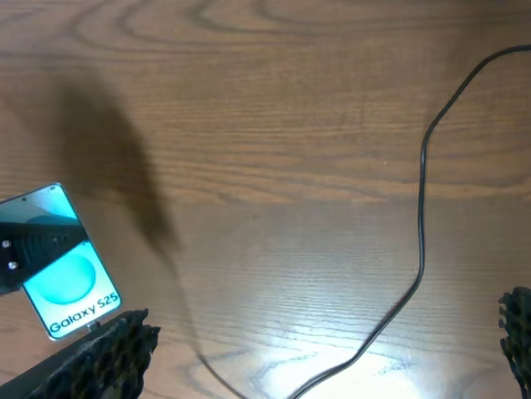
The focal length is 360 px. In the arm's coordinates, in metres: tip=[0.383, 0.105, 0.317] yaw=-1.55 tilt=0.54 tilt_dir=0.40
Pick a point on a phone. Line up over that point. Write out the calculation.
Phone: pixel (73, 294)
Where the gripper would land: (374, 247)
Gap right in the image ≈ -0.295 m
Gap up in the image ≈ -0.047 m
Image right, in the arm's axes = (cos(yaw), sin(yaw)) = (cos(-1.55), sin(-1.55)) = (0.021, -1.000)
Image up, in the arm's axes = (-sin(yaw), cos(yaw)) = (1.000, 0.021)
Move = gap right × image right + gap up × image up = -0.295 × (0.021, -1.000) + (-0.047) × (1.000, 0.021) = (-0.053, 0.294) m
Target = tip + move = (0.383, 0.105) + (-0.053, 0.294) = (0.330, 0.399) m
Length of the move = √((-0.053)² + 0.294²) = 0.299 m
Already lined up (within 0.02 m)? 0.299 ≥ 0.02, so no
